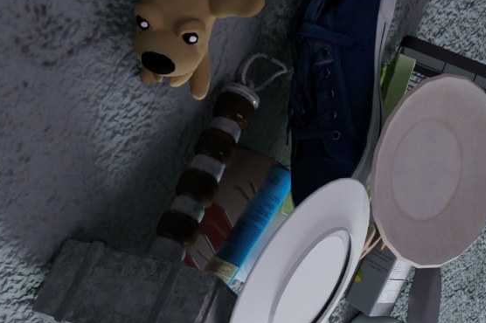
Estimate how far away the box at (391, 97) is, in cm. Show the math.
Edge pixels: (406, 55), (288, 213)
Real size ≈ 20.5 cm
Size in the image = √((406 - 288)² + (213 - 55)²) = 197 px
Focal length ≈ 800 px
Depth = focal length · real size / size in the image = 800 · 20.5 / 197 = 83.2 cm
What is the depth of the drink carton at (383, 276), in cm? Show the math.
Edge pixels: (390, 250), (358, 311)
Real size ≈ 9.9 cm
Size in the image = √((390 - 358)² + (311 - 250)²) = 69 px
Depth = focal length · real size / size in the image = 800 · 9.9 / 69 = 114.8 cm
